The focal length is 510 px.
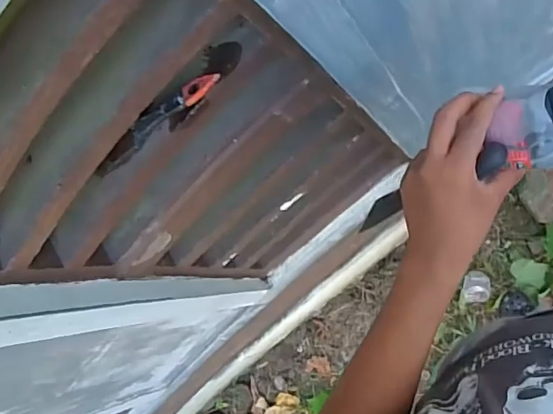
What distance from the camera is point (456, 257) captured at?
0.403 meters

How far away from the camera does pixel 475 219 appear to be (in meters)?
0.398

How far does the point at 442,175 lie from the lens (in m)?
0.397

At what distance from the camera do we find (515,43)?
67.5cm

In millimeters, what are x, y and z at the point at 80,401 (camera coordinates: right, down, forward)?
(-360, 301, 801)

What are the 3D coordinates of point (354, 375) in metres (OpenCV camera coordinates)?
(0.069, 0.155, 0.451)

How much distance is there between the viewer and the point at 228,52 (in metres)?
0.505

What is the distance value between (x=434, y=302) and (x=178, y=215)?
1.151ft

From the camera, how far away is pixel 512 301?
53.25 inches

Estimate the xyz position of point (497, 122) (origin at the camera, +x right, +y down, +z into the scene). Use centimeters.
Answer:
(17.7, -7.5, 39.5)

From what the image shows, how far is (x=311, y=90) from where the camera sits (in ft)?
1.914

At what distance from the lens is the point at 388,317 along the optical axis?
438 mm

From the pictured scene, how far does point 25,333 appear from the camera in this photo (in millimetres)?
486
